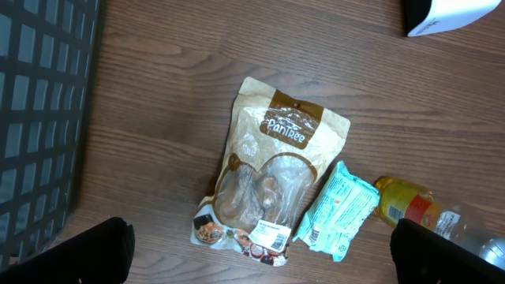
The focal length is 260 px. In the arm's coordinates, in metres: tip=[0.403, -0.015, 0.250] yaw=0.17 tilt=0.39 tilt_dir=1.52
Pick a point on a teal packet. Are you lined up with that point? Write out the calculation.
Teal packet: pixel (346, 202)
Spot straight below the gripper: (237, 155)
Offset right in the image ~ 0.143 m
Offset up in the image ~ -0.062 m
Image right, in the arm's axes = (cos(yaw), sin(yaw)) = (cos(0.17), sin(0.17)) = (0.986, 0.169)
Image up, in the arm's axes = (-sin(yaw), cos(yaw)) = (-0.169, 0.986)
Move = offset right * image right + offset up * image up = 0.143 * (0.986, 0.169) + (-0.062) * (-0.169, 0.986) = (0.151, -0.037) m
Goal = tip + move = (0.403, -0.015) + (0.151, -0.037) = (0.554, -0.052) m
Length of the move = sqrt(0.151**2 + (-0.037)**2) = 0.155 m
Lined up (within 0.02 m)? 0.155 >= 0.02, so no
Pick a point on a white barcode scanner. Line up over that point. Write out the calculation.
White barcode scanner: pixel (434, 16)
Spot straight below the gripper: (237, 155)
Offset right in the image ~ 0.225 m
Offset up in the image ~ 0.166 m
Image right, in the arm's axes = (cos(yaw), sin(yaw)) = (cos(0.17), sin(0.17)) = (0.986, 0.169)
Image up, in the arm's axes = (-sin(yaw), cos(yaw)) = (-0.169, 0.986)
Move = offset right * image right + offset up * image up = 0.225 * (0.986, 0.169) + 0.166 * (-0.169, 0.986) = (0.194, 0.202) m
Goal = tip + move = (0.403, -0.015) + (0.194, 0.202) = (0.597, 0.187) m
Length of the move = sqrt(0.194**2 + 0.202**2) = 0.280 m
Already lined up (within 0.02 m)? 0.280 >= 0.02, so no
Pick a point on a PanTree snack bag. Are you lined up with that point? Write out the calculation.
PanTree snack bag: pixel (288, 133)
Spot straight below the gripper: (237, 155)
Offset right in the image ~ 0.066 m
Offset up in the image ~ 0.027 m
Image right, in the arm's axes = (cos(yaw), sin(yaw)) = (cos(0.17), sin(0.17)) = (0.986, 0.169)
Image up, in the arm's axes = (-sin(yaw), cos(yaw)) = (-0.169, 0.986)
Move = offset right * image right + offset up * image up = 0.066 * (0.986, 0.169) + 0.027 * (-0.169, 0.986) = (0.061, 0.038) m
Goal = tip + move = (0.403, -0.015) + (0.061, 0.038) = (0.464, 0.023) m
Length of the move = sqrt(0.061**2 + 0.038**2) = 0.072 m
Lined up (within 0.02 m)? 0.072 >= 0.02, so no
